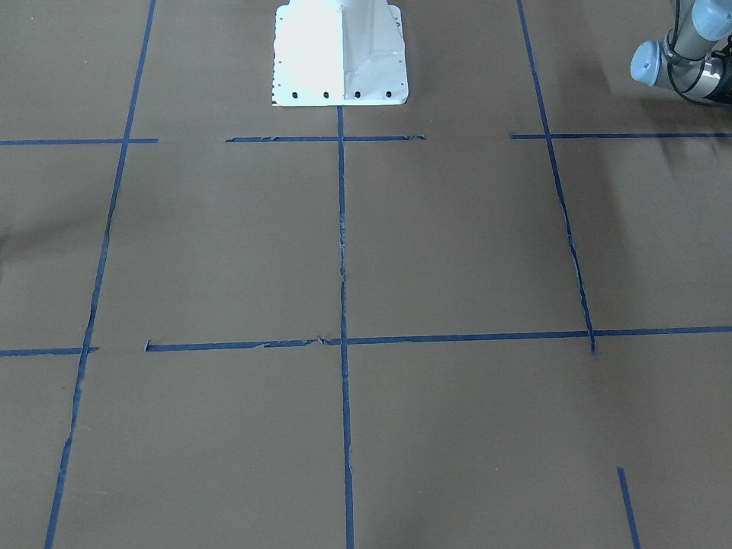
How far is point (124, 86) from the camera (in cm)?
102.6
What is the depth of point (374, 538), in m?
0.722
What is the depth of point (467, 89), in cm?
106.6
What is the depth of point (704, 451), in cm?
78.7
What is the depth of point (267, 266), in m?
0.884
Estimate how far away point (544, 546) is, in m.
0.727
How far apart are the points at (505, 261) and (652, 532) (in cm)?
45.4
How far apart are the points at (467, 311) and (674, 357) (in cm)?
34.0
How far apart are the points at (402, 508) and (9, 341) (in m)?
0.650
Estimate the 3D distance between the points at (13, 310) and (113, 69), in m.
0.507
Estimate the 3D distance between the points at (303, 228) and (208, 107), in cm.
32.5
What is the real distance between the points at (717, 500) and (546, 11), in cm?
100.8
